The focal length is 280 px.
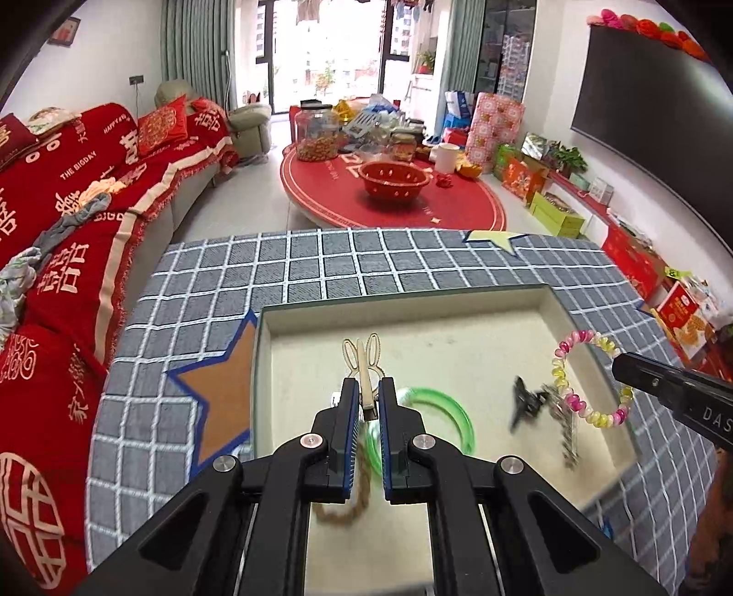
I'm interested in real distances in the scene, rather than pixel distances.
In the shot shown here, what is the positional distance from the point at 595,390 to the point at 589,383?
0.033 feet

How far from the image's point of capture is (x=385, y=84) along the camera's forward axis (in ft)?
11.000

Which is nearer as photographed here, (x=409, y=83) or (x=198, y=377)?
(x=198, y=377)

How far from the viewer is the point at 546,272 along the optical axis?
33.9 cm

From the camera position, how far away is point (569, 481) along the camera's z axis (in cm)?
15.6

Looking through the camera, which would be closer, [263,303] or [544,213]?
[263,303]

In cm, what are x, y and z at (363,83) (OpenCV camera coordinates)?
(-9.7, -352.2, 327.6)

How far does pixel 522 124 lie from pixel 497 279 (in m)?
2.581

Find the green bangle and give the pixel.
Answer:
(447, 408)

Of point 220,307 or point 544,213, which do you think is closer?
point 220,307

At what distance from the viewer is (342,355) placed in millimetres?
230

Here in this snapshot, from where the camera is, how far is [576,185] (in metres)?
1.572

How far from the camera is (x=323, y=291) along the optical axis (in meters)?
0.283

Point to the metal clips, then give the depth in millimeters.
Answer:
(566,427), 189 millimeters

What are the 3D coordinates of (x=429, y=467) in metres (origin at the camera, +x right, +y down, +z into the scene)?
(0.016, 0.042, 0.068)

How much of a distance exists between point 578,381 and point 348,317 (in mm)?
237

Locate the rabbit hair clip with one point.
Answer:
(362, 362)

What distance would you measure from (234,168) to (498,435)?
2.578 m

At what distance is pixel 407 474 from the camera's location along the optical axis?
66 millimetres

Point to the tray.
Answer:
(412, 300)

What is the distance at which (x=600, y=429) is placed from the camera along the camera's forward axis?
18.5 cm
